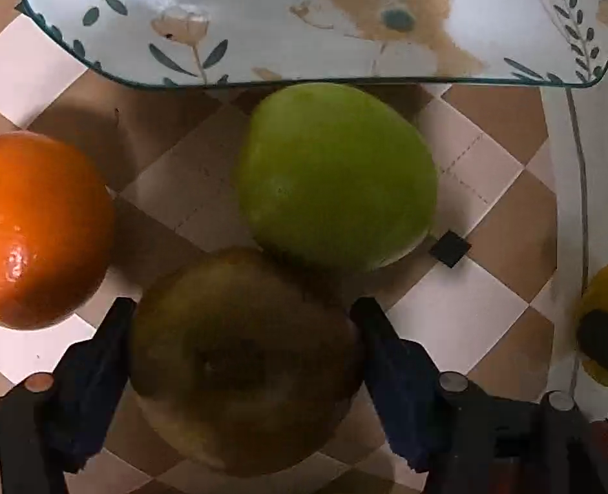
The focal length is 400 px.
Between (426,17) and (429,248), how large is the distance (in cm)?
9.0

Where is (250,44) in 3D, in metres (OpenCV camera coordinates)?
(-0.017, -0.068, 0.119)

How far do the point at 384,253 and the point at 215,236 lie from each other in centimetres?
6.1

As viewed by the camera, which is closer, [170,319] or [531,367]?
[170,319]

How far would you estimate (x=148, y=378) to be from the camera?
3.50 inches

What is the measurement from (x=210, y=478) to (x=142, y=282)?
8.8 centimetres

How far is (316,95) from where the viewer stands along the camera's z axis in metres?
0.09

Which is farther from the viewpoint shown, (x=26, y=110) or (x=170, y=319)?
(x=26, y=110)

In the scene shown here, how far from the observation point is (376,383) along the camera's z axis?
9.8 cm

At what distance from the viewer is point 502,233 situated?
0.494 feet

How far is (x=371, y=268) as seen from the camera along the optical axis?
10.7cm

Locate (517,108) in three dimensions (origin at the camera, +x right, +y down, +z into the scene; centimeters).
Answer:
(9.6, -5.6, 14.8)

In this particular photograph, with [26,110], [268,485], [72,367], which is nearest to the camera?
[72,367]

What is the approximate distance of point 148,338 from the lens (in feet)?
0.29

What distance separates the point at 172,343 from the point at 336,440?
0.308 ft

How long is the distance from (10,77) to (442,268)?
0.19 metres

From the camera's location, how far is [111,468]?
135 millimetres

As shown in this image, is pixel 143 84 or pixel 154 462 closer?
pixel 143 84

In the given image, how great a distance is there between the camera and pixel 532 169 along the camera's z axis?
0.496ft

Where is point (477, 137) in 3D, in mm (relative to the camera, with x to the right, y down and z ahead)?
(72, -42, 146)

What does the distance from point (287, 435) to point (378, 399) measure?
0.082 feet

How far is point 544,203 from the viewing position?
0.503 ft

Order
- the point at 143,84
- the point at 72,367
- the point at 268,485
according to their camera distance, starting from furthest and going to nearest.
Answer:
the point at 268,485 → the point at 143,84 → the point at 72,367
